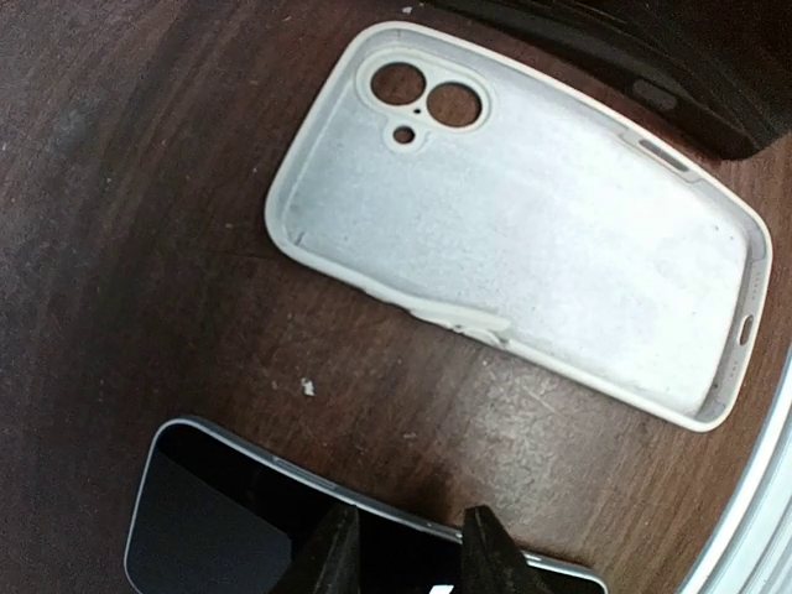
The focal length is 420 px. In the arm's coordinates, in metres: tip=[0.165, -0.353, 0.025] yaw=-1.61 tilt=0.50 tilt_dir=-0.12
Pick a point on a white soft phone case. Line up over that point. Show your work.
White soft phone case: pixel (542, 229)
Going straight down, the gripper lands at: (409, 511)
Gap right in the image ≈ 0.037 m
Gap up in the image ≈ 0.077 m
Image right, in the arm's axes = (cos(yaw), sin(yaw)) = (cos(-1.61), sin(-1.61)) = (-0.039, -0.999)
Image up, in the arm's axes = (-sin(yaw), cos(yaw)) = (0.999, -0.039)
Move = gap right × image right + gap up × image up = 0.037 × (-0.039, -0.999) + 0.077 × (0.999, -0.039) = (0.075, -0.040) m
New position = tip + move = (0.165, -0.353) + (0.075, -0.040) = (0.240, -0.393) m
Length of the move = √(0.075² + (-0.040)²) = 0.085 m
Lined up already (within 0.02 m)? 0.085 ≥ 0.02, so no
